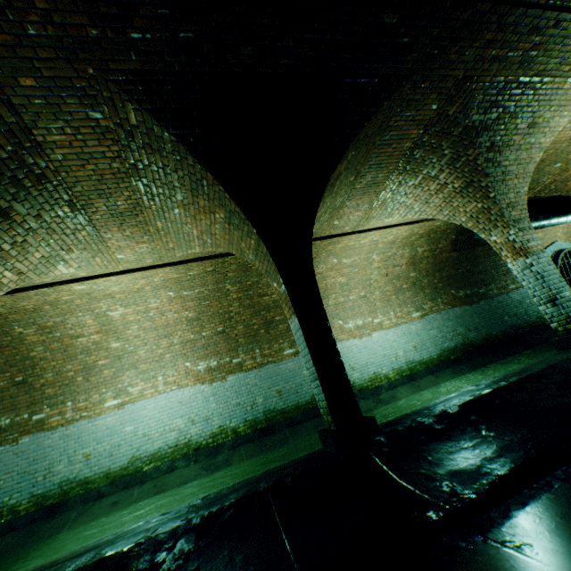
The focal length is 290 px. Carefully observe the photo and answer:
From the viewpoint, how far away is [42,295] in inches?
239

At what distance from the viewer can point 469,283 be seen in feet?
37.7

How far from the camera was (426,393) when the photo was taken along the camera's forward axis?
8.21 m

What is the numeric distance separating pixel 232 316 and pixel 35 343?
4.89m

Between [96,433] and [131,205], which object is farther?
[96,433]

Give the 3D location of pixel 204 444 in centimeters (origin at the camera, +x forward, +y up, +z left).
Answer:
(757, -422, 214)

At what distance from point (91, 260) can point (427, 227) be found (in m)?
9.18

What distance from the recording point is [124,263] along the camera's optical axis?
6117 millimetres

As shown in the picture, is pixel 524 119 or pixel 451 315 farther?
pixel 451 315

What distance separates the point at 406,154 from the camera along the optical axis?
224 inches

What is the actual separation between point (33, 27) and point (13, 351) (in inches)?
293

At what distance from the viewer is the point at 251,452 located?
284 inches

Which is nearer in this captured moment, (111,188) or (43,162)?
(43,162)

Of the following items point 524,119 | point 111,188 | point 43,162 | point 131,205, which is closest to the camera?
point 43,162

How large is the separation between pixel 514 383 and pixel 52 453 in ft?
31.9

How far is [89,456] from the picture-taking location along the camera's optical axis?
7004 millimetres

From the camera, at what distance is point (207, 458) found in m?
7.35

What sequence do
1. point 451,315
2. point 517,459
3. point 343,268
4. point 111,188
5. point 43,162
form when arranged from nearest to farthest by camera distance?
point 517,459 → point 43,162 → point 111,188 → point 343,268 → point 451,315

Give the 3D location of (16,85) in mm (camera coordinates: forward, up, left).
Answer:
(2848, 1998, 2683)

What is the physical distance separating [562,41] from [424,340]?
26.7ft

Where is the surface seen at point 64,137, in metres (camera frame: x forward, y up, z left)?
(3.44, 1.78, 2.66)

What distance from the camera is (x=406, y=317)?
1034cm

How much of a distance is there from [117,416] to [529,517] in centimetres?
836
